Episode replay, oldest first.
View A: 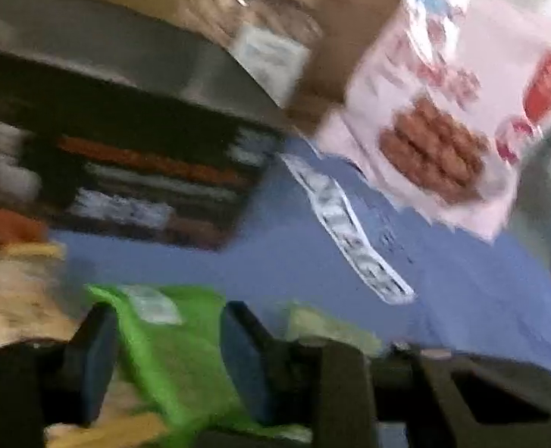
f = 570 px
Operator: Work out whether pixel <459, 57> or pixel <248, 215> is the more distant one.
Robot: pixel <459, 57>
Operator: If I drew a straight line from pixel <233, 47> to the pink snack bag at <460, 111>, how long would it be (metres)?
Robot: 0.236
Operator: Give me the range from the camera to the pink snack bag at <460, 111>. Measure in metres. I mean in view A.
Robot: 0.502
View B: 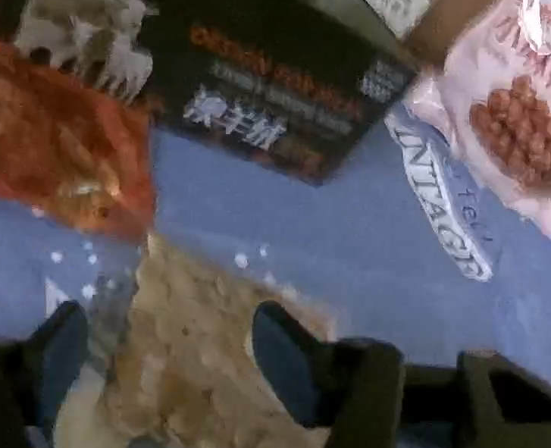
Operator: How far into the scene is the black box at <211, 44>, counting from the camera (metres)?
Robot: 0.222
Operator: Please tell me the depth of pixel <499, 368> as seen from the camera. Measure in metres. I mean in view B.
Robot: 0.093
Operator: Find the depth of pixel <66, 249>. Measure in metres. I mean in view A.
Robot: 0.259
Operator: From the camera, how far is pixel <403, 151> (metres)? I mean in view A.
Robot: 0.535
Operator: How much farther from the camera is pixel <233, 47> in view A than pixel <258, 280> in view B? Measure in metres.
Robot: 0.160
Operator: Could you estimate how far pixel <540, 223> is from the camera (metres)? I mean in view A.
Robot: 0.747
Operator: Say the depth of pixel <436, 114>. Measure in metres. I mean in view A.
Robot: 0.509
